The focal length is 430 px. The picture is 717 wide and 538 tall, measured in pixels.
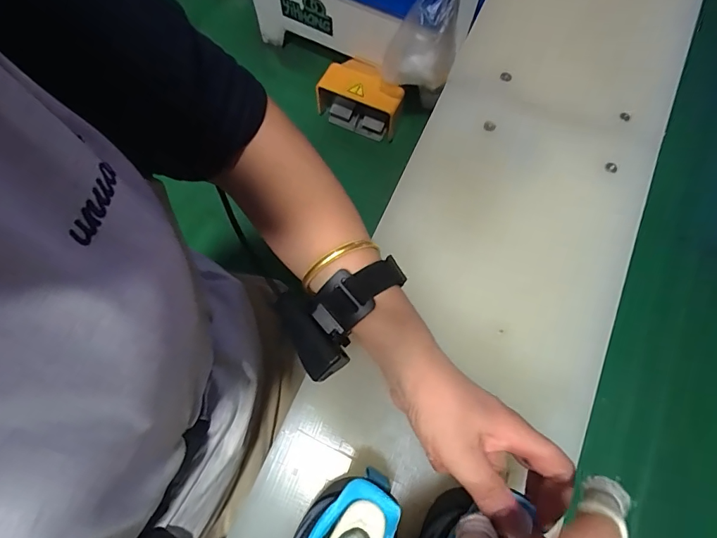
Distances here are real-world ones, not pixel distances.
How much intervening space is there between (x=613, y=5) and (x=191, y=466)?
1151mm

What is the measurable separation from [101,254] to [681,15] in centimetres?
121.8

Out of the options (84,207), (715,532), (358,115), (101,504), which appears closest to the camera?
(84,207)

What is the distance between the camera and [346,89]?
1267mm

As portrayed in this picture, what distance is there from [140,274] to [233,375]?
0.214 m

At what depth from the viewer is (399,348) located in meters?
0.281

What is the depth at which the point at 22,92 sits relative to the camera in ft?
0.573

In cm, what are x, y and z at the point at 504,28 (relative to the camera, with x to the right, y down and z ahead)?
(39.8, -65.6, 117.9)

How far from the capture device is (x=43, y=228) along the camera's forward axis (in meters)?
0.180

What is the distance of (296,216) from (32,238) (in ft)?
0.499

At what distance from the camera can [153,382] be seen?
235mm

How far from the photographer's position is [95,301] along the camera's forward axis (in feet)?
0.641

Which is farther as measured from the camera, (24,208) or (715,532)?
(715,532)

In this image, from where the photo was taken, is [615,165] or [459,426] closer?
[459,426]

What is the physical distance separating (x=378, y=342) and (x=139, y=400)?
0.143m

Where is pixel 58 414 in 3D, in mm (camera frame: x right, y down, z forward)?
(-132, 64, 190)

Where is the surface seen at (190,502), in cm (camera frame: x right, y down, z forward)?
(-14.4, 20.0, 37.0)

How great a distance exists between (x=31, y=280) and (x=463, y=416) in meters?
0.232

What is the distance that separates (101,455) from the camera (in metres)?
0.210

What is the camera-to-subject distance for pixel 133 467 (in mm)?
239

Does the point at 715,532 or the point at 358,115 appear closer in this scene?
the point at 715,532

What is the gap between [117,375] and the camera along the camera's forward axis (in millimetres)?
210

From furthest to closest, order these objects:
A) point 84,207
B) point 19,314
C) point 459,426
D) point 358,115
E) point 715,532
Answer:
point 358,115, point 715,532, point 459,426, point 84,207, point 19,314
